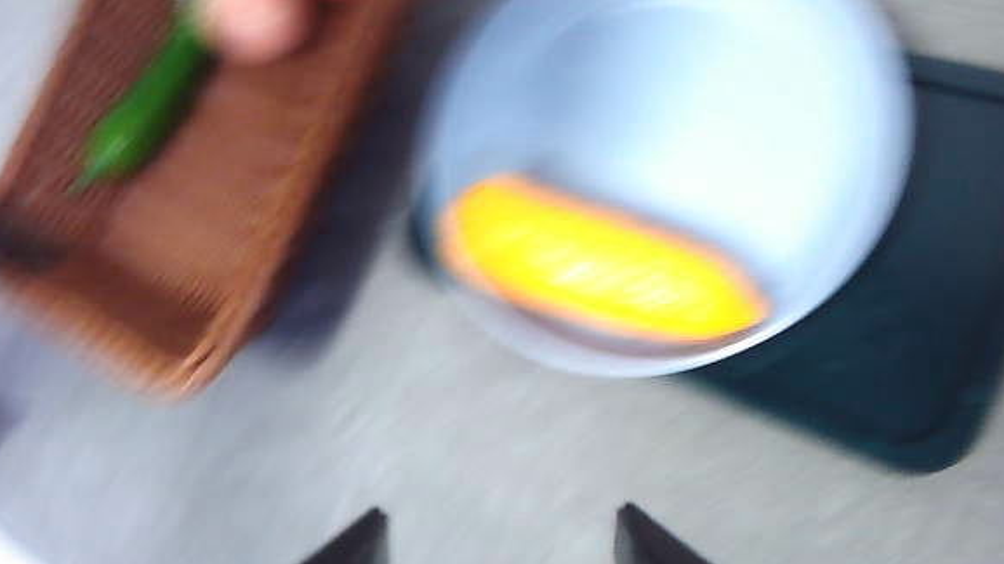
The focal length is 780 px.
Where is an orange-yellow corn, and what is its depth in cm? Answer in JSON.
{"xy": [596, 271], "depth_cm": 31.9}
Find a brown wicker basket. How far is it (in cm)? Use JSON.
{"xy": [172, 242], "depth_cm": 44.9}
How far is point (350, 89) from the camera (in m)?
0.37
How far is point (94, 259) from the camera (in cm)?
46.5
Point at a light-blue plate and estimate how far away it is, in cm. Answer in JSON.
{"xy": [713, 85], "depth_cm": 34.8}
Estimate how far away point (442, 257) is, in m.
0.39
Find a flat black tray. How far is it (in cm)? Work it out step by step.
Location: (900, 311)
Edge pixels: (820, 433), (981, 69)
Span in pixels = sqrt((981 - 820)^2 + (433 - 69)^2) = 398 px
Physical span ≈ 15.7 cm
Depth = focal length * physical span / span in pixels = 780 * 15.7 / 398 = 30.8 cm
